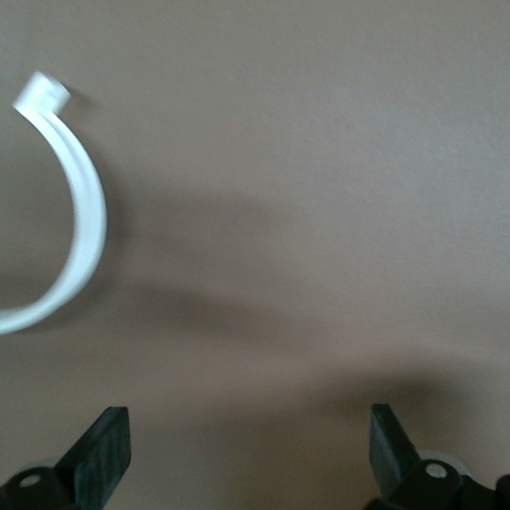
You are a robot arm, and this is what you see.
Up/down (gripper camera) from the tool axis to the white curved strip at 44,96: Up
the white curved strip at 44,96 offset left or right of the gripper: 13 cm to the left
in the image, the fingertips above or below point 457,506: Above
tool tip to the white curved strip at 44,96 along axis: 9 cm
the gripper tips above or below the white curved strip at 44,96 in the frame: Below
